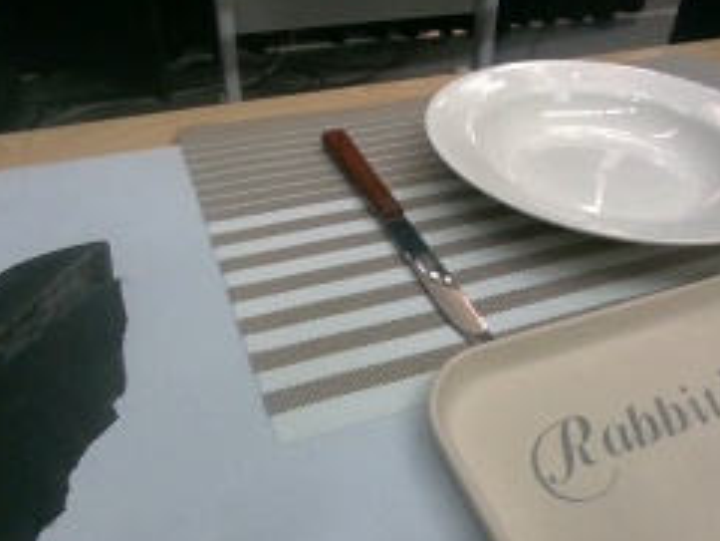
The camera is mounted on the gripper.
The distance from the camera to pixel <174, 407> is 251 millimeters.
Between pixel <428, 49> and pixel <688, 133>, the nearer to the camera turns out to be pixel <688, 133>.
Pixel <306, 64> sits 2153 millimeters from the camera.
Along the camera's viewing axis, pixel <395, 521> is 215 millimeters out.
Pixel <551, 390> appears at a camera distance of 253 millimeters.
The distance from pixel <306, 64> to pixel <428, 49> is 450 millimeters.
